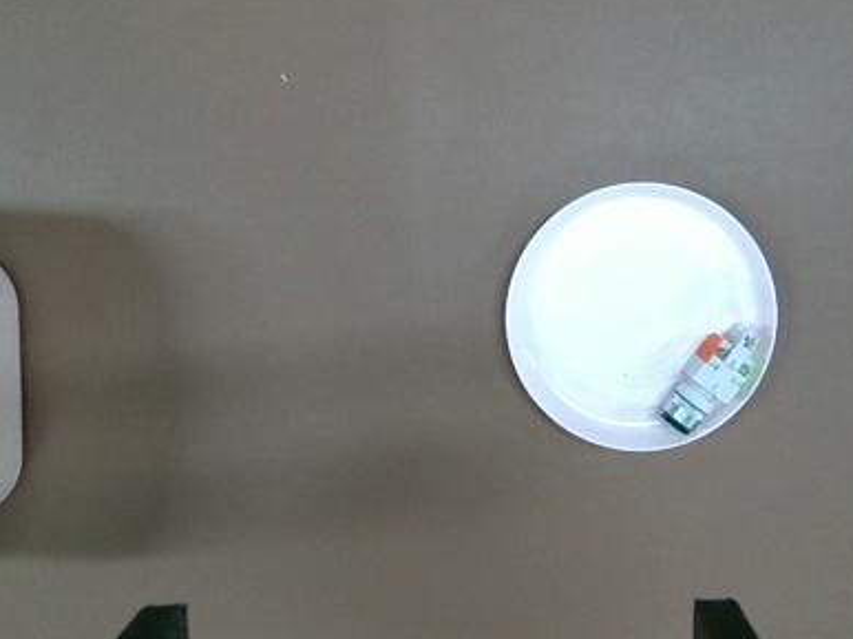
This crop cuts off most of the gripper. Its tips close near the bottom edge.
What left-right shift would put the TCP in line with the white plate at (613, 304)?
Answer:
Right by 9.5 centimetres.
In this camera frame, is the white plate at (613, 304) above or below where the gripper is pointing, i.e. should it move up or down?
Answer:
Up.
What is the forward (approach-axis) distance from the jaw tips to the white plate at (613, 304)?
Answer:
43.6 centimetres.
